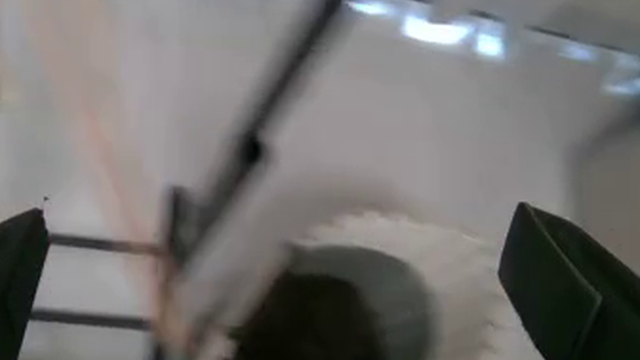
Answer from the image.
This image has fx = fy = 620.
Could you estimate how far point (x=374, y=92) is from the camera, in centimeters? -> Around 142.6 centimeters.
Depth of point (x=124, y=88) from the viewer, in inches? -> Around 48.2 inches.
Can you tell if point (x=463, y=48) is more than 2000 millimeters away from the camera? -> No.
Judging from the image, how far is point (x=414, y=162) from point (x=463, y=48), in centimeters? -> Around 33.1 centimeters.
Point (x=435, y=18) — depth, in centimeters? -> Around 151.2 centimeters.
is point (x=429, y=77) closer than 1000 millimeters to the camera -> No.
